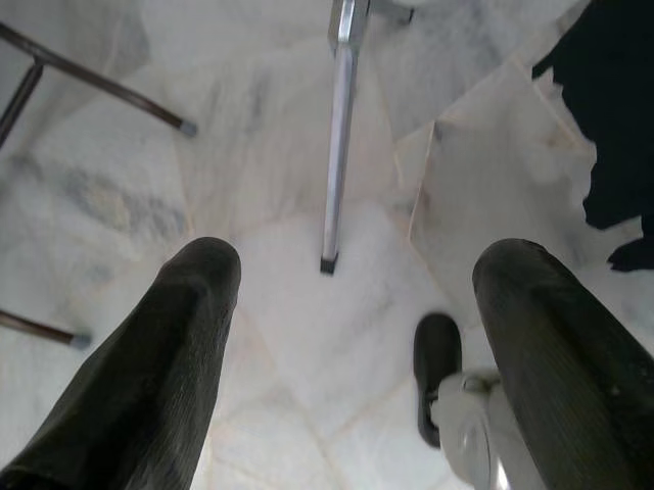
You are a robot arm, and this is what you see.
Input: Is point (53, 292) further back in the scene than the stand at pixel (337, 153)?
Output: yes
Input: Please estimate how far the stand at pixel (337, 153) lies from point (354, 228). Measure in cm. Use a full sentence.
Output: The real-world distance between the stand at pixel (337, 153) and point (354, 228) is approximately 21.7 cm.
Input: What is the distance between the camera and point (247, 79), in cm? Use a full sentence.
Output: From the viewpoint of this photo, point (247, 79) is 69.9 cm away.
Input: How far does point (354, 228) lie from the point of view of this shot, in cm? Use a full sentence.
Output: From where the picture was taken, point (354, 228) is about 64.8 cm away.
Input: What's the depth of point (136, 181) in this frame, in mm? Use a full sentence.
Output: Point (136, 181) appears at a camera distance of 692 mm.
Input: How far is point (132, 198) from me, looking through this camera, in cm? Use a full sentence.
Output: Point (132, 198) lies at roughly 69.0 cm from the camera.
